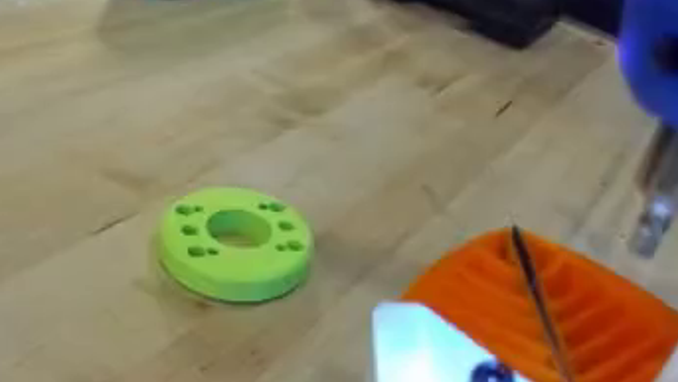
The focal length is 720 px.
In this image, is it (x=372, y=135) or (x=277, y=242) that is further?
(x=372, y=135)

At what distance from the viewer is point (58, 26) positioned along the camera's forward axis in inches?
25.31

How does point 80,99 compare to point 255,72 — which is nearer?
point 80,99

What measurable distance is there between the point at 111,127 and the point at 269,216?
0.161 m

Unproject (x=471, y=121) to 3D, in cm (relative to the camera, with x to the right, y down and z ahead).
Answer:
(12.1, -6.3, 66.1)

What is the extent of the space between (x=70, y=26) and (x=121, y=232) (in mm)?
298

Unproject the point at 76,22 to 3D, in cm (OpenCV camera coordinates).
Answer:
(-23.8, -15.2, 65.8)

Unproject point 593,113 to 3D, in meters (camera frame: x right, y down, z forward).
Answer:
(0.260, -0.078, 0.735)

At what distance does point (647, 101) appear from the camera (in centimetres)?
10.0

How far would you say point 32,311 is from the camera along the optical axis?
14.38 inches

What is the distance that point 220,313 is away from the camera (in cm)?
39.3

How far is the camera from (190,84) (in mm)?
606

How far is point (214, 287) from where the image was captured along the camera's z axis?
0.393 m

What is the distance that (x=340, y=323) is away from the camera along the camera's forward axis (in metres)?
0.405

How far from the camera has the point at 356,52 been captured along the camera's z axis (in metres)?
0.739

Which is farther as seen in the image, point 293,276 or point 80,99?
point 80,99

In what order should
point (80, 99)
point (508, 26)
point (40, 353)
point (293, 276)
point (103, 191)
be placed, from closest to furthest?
point (40, 353), point (293, 276), point (103, 191), point (80, 99), point (508, 26)

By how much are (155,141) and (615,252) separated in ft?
1.134

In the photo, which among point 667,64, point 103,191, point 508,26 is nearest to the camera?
point 667,64

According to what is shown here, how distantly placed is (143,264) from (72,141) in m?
0.137

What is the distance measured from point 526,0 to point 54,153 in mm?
567

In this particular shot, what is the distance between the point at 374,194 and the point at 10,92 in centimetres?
28.0

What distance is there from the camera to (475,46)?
82.8cm
